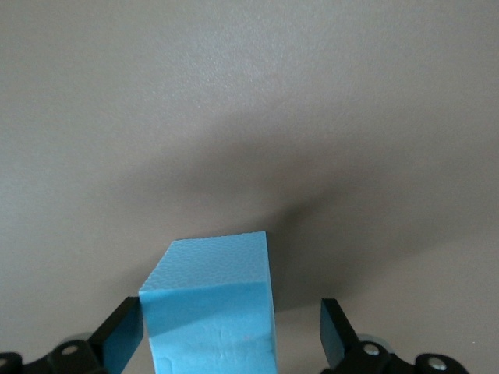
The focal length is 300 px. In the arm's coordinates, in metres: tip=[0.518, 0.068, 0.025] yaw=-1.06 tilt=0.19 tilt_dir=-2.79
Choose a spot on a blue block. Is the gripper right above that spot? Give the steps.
Blue block: at (207, 303)
Going straight down, the gripper lands at: (232, 304)
Gap right in the picture ≈ -0.007 m
Gap up in the picture ≈ 0.025 m
Picture right, in the arm's axes = (cos(yaw), sin(yaw)) = (cos(-1.06), sin(-1.06)) = (0.489, -0.872)
Picture up, in the arm's axes = (-sin(yaw), cos(yaw)) = (0.872, 0.489)
Move = gap right × picture right + gap up × picture up = -0.007 × (0.489, -0.872) + 0.025 × (0.872, 0.489) = (0.018, 0.018) m
Goal = tip + move = (0.518, 0.068) + (0.018, 0.018) = (0.536, 0.086) m
Distance to move = √(0.018² + 0.018²) = 0.025 m
Lined up (within 0.02 m)? 0.025 ≥ 0.02, so no
